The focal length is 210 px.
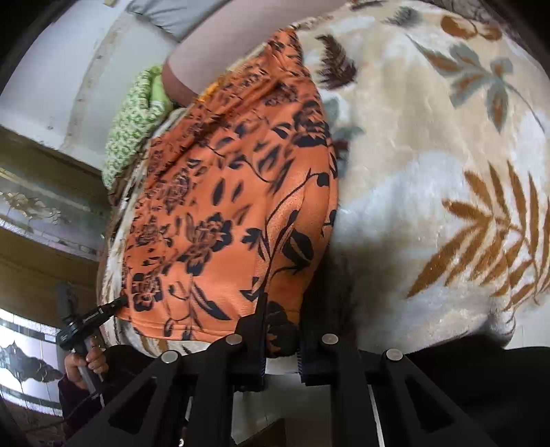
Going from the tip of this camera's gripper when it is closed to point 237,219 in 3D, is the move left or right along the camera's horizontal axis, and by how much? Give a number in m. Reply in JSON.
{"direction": "left", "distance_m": 0.036}

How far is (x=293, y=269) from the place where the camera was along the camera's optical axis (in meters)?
0.118

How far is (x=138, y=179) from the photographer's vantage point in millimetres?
570

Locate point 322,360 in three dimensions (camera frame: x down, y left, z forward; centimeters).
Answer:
(4.5, -1.7, 7.1)

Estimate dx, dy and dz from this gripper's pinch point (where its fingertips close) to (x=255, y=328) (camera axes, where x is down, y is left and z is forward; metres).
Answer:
(0.002, 0.011, -0.040)

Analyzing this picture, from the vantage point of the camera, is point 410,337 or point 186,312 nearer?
point 410,337

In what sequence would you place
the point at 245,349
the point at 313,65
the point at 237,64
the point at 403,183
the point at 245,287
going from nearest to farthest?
the point at 245,349
the point at 403,183
the point at 245,287
the point at 313,65
the point at 237,64

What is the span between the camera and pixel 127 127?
53.6 centimetres

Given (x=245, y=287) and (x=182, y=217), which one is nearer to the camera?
(x=245, y=287)

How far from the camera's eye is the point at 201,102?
0.404 m

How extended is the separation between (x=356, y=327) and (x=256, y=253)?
8.6 centimetres

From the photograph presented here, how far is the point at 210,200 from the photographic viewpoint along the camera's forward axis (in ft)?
0.729

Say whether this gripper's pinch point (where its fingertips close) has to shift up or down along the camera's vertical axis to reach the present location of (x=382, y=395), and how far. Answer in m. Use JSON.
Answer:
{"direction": "down", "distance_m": 0.019}

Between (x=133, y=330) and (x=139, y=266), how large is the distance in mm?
159

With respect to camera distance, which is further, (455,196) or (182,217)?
(182,217)

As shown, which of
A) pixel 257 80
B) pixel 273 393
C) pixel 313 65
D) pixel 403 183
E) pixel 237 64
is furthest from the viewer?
pixel 273 393

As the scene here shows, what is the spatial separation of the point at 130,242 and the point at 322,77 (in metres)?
0.440

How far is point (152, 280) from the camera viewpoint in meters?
0.226

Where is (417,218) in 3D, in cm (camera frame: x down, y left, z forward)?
(-1.4, -7.9, 10.2)

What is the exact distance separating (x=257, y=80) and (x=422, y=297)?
0.345 meters

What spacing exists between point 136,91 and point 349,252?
90.3 centimetres

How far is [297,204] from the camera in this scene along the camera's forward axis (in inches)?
4.94

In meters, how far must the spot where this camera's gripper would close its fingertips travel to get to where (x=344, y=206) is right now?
0.073

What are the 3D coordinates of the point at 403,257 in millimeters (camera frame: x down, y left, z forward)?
(8, -71, 106)

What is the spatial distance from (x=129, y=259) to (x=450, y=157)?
44.7 centimetres

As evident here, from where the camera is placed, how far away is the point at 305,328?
0.087m

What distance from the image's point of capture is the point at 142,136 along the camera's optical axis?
567 mm
